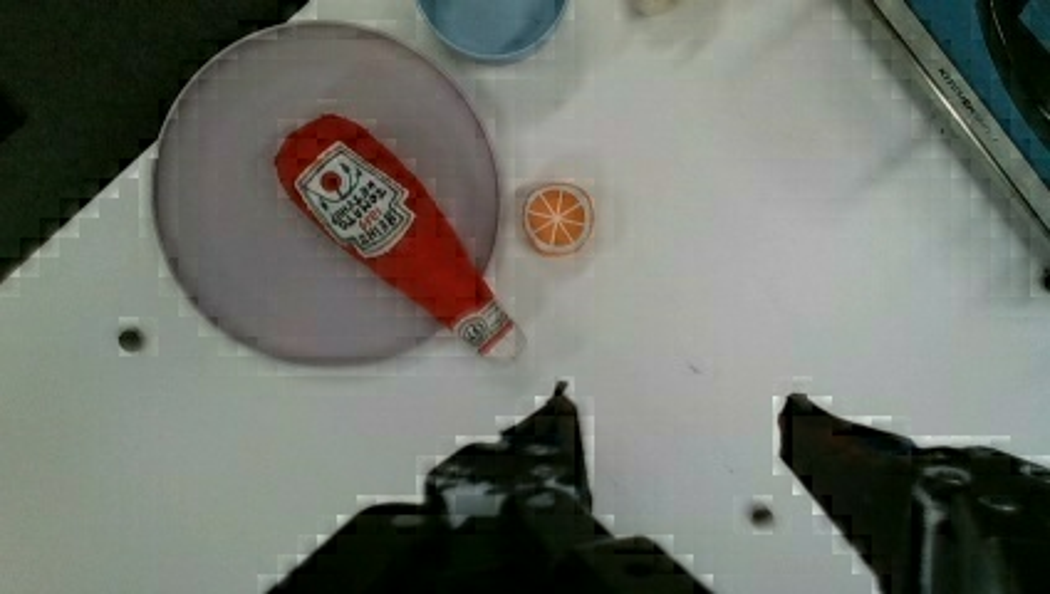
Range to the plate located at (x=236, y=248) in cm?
Depth: 54.8 cm.
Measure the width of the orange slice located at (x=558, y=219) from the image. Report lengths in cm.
The orange slice located at (x=558, y=219): about 5.0 cm.
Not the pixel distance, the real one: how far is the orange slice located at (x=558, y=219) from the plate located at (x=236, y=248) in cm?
That's roughly 23.1 cm.
